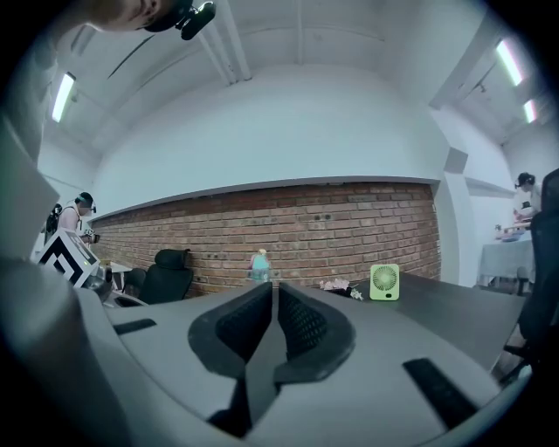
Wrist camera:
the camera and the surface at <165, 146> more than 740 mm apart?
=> yep
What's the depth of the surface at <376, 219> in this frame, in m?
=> 0.801
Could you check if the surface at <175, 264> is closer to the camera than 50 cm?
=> nope
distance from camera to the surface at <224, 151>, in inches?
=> 34.0
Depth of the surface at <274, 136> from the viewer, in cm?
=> 83.4
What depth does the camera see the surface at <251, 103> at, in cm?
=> 92.6
